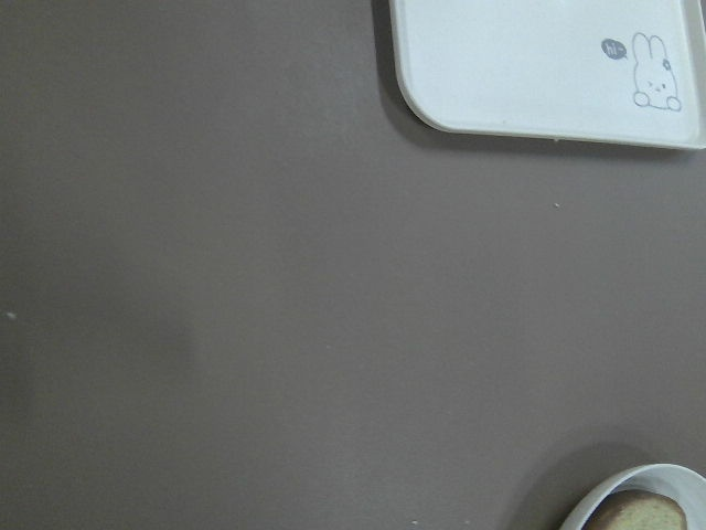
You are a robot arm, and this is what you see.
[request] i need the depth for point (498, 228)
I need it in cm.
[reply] 33.1
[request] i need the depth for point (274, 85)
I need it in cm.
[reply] 27.0
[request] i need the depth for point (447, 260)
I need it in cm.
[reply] 31.0
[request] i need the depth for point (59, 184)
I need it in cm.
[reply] 22.0
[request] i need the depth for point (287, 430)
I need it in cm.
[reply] 25.3
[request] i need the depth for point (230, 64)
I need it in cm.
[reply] 26.0
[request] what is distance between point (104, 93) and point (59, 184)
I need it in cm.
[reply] 4.7
